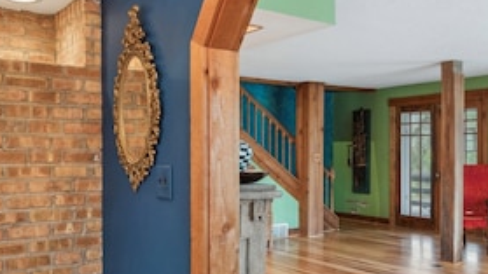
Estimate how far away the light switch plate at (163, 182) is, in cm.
219.1
